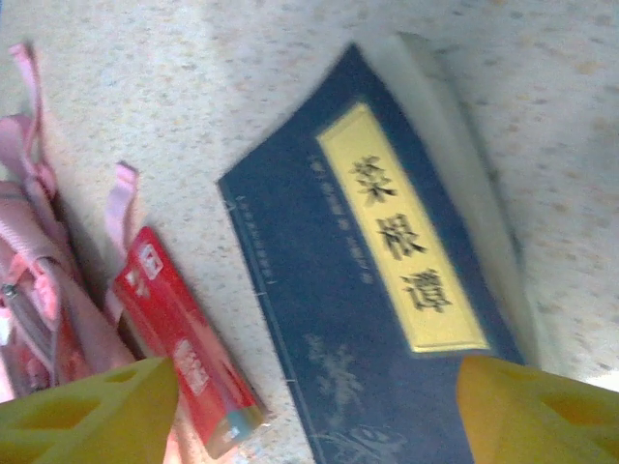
Q: If the robot exchanged the positions of the red packet at (168, 319) and the book at (370, 227), would the book at (370, 227) appear on the left or right of the red packet at (168, 319)?
A: Left.
Q: Tap the red packet at (168, 319) on its side farthest from the book at (370, 227). Does it scoot right or left as the camera sees it?
A: Right.
Q: Using the usual image convention with the origin at the top-left corner, which has a smaller row index: the book at (370, 227) or the red packet at (168, 319)?
A: The book.
Q: Applying a synthetic depth-of-field filter focused right near the lens, which would lose more detail, the red packet at (168, 319) or the book at (370, 227)?
A: The red packet.
Q: A scanner reads this picture one horizontal line at a time, beginning with the top line. Which of the book at (370, 227) or the red packet at (168, 319) does it reach first?
A: The book.
